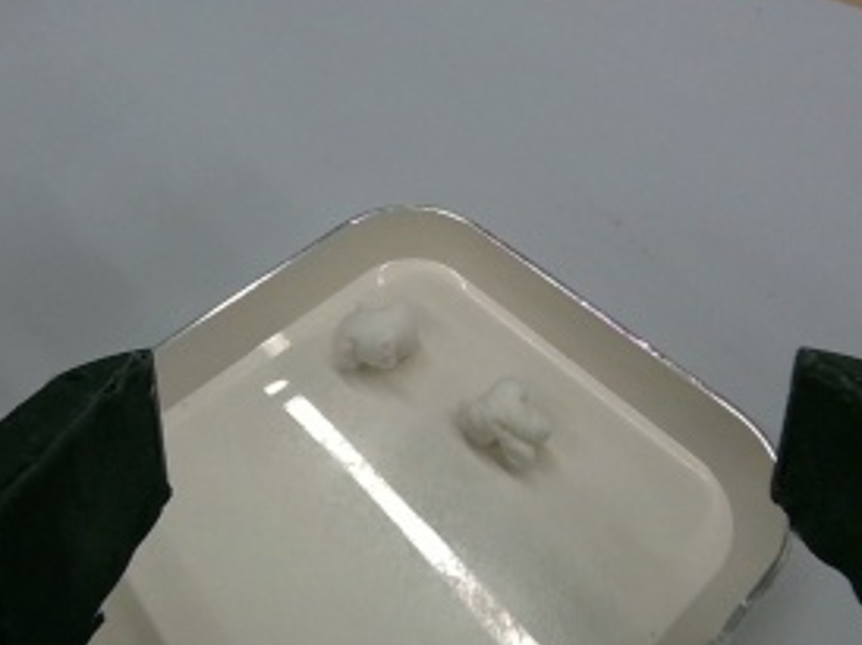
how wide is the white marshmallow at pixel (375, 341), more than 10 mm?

yes

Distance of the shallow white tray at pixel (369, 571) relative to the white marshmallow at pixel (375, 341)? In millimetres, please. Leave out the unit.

60

